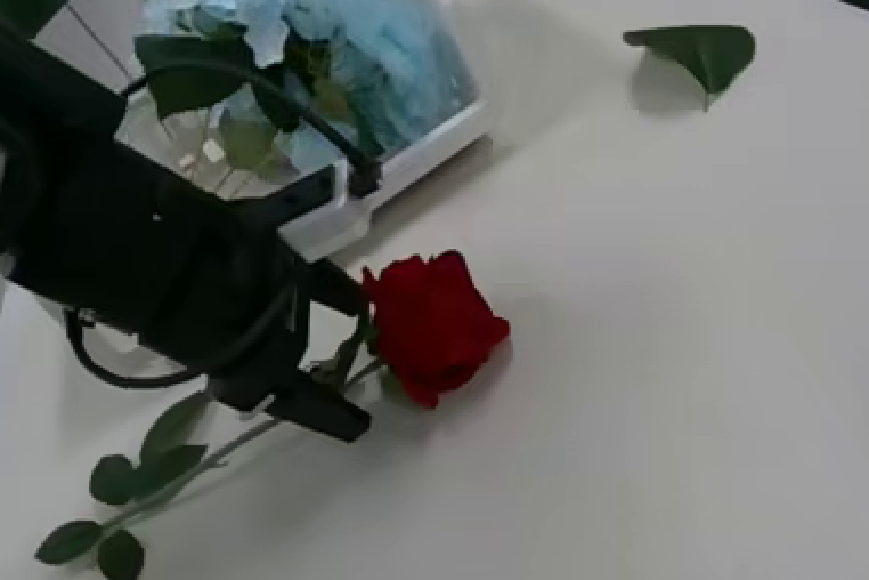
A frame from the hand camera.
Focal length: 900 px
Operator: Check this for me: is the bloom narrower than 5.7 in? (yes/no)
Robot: Yes.
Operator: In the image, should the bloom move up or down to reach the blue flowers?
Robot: Up.
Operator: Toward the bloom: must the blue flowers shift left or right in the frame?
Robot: Right.
